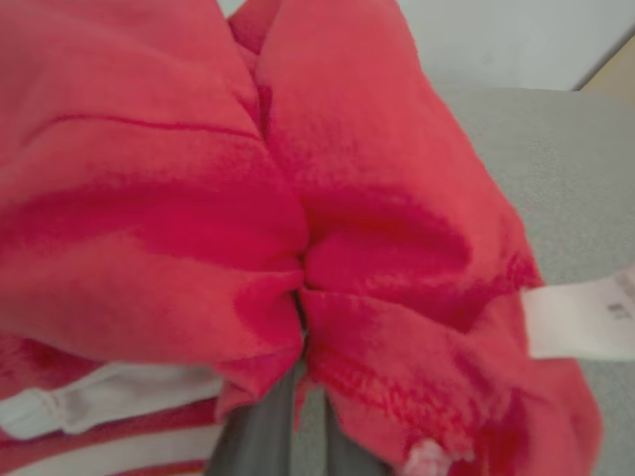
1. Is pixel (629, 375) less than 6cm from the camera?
no
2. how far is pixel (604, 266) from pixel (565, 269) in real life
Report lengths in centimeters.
About 3.2cm, straight-line.
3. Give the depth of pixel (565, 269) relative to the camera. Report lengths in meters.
Its depth is about 0.171m.
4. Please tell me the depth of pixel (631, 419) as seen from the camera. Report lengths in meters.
Estimated at 0.134m.
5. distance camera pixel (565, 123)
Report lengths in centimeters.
I'd estimate 27.3cm.
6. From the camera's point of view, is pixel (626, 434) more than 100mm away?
yes
